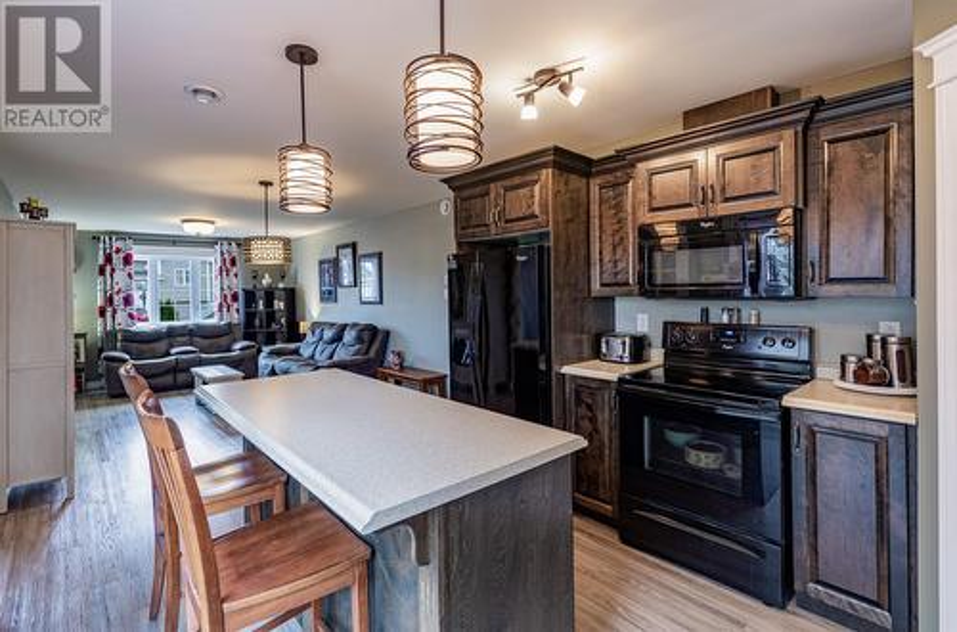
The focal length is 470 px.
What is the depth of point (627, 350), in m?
3.119
